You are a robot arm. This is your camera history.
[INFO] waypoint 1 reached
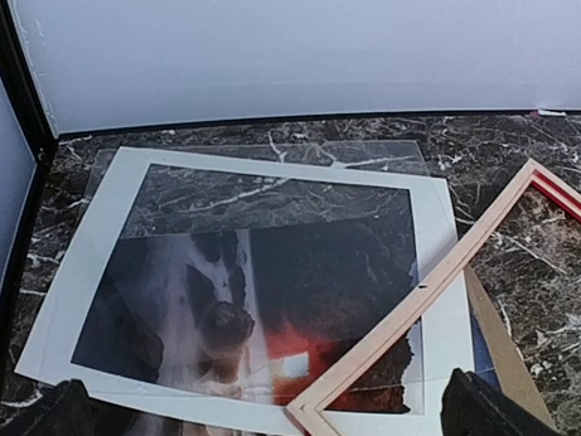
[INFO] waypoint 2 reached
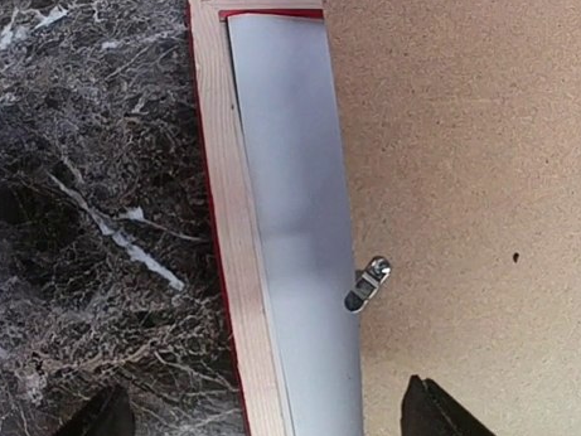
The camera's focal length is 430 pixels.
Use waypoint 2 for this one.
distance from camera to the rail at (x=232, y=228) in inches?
7.7
